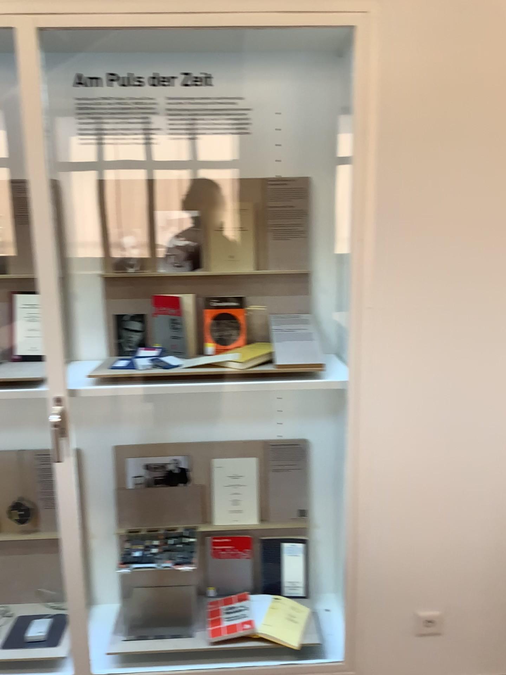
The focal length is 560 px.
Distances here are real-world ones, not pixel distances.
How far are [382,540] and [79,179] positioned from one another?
1.54 metres

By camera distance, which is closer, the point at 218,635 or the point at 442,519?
the point at 442,519

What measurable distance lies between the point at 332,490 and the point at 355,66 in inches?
57.2

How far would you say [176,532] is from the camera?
2.07 metres

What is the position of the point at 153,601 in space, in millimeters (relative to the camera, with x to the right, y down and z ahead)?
(-385, 1052, 2172)

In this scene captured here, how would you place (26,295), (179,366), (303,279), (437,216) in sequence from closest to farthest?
(437,216)
(179,366)
(26,295)
(303,279)

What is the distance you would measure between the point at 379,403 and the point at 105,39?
1.37 m

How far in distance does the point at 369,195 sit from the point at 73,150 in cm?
99

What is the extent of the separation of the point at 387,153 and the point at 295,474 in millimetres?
1183

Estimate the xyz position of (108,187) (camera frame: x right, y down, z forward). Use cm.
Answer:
(-48, -48, 188)

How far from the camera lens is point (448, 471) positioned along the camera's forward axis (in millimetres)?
1745

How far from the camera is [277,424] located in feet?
6.82

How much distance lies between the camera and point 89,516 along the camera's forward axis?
2.09 metres

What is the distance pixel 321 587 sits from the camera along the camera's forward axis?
6.91 ft

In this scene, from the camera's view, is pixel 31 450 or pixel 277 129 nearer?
pixel 277 129

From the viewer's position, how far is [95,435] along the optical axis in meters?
2.06

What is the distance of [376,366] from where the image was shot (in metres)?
1.66

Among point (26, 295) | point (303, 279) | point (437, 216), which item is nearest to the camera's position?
point (437, 216)

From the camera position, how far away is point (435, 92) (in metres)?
1.52

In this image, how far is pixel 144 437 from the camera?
2066mm

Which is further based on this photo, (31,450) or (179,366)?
(31,450)

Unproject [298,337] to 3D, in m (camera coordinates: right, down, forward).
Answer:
(0.16, 0.03, 1.92)

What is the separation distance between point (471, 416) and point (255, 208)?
3.18 feet
